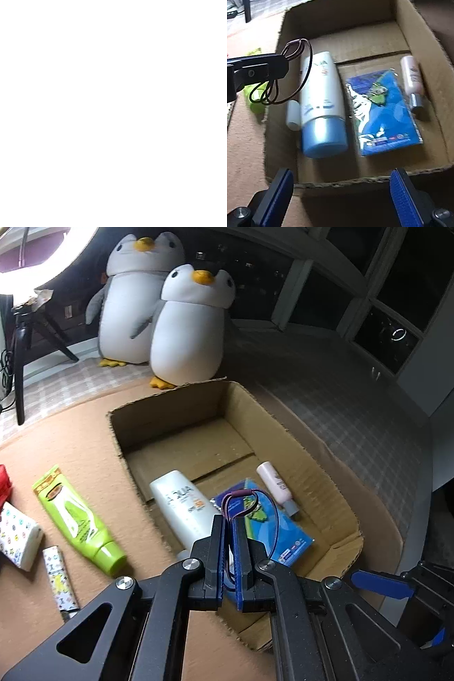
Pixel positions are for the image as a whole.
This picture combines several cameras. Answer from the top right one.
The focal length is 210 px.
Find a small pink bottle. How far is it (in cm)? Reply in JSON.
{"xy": [412, 79], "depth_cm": 21.4}
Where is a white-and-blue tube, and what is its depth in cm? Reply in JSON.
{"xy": [321, 100], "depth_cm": 21.2}
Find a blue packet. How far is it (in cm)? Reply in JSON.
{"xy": [382, 114], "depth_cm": 21.2}
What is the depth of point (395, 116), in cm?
20.6
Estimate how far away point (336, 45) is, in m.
0.29
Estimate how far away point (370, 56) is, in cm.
26.8
